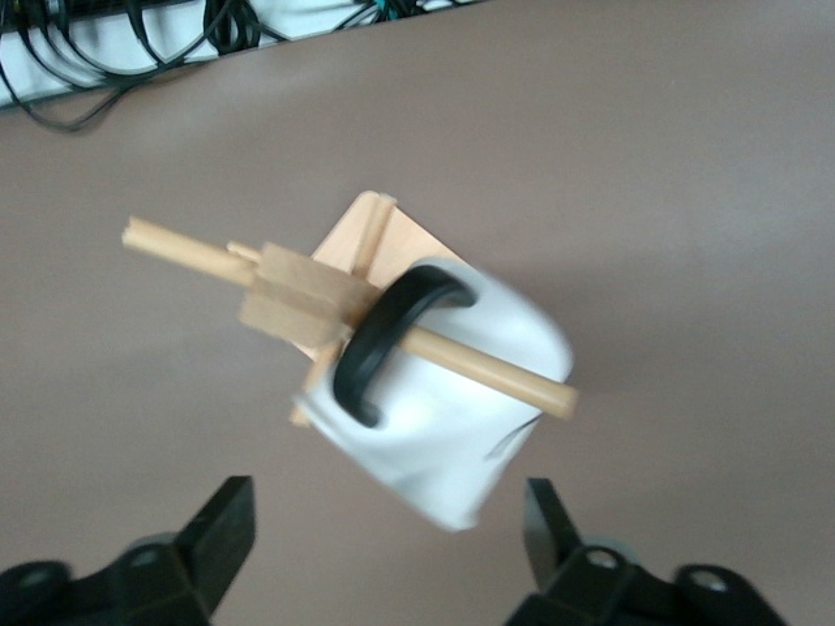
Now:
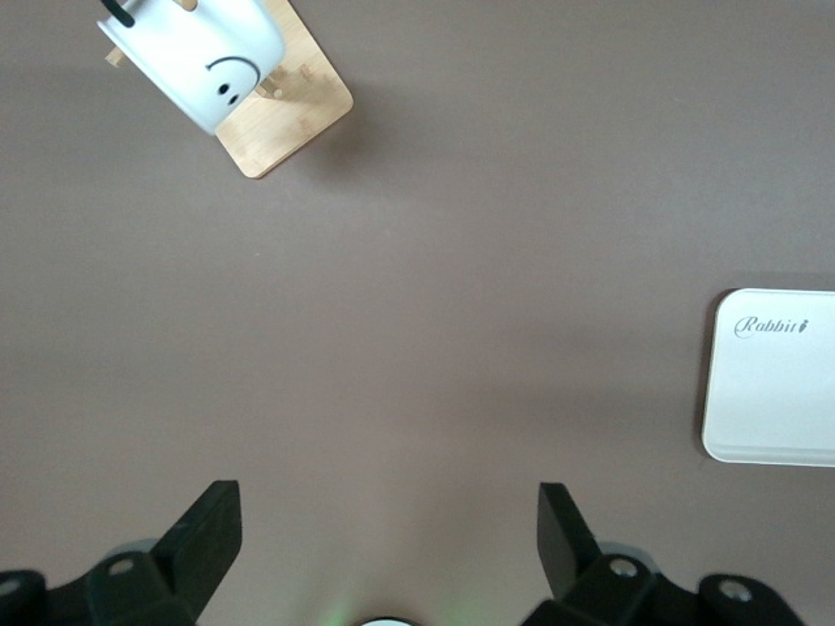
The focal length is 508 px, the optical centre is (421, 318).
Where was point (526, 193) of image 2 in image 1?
[730, 336]
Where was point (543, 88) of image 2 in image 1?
[710, 210]
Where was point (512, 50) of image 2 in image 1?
[661, 179]
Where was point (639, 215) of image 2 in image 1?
out of view
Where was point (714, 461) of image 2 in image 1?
out of view
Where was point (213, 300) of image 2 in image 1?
[383, 580]
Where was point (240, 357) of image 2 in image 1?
out of view
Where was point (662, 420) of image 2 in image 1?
out of view
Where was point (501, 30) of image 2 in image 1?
[642, 161]
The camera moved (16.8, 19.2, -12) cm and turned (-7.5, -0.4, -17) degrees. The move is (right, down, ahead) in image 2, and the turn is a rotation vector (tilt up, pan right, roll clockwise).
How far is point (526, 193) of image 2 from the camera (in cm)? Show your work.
Same point in image 1: (730, 336)
Lens distortion: small
Without the rotation = (730, 336) rotated by (7.5, 0.4, 17) degrees = (723, 360)
Disparity in x = 723 − 526 = 197 px
Pixels from centre = 723 − 421 = 302 px
Depth = (focal length × move right − pixels from centre × move ahead) ÷ disparity = (508 × 16.8 − 302 × (-12)) ÷ 197 = (8534.4 − (-3624)) ÷ 197 = 12158.4 ÷ 197 = 61.7 cm
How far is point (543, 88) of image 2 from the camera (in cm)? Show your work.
Same point in image 1: (710, 210)
Lens distortion: small
Without the rotation = (710, 210) rotated by (7.5, 0.4, 17) degrees = (752, 233)
Disparity in x = 752 − 543 = 209 px
Pixels from centre = 752 − 421 = 331 px
Depth = (focal length × move right − pixels from centre × move ahead) ÷ disparity = (508 × 16.8 − 331 × (-12)) ÷ 209 = (8534.4 − (-3972)) ÷ 209 = 12506.4 ÷ 209 = 59.8 cm
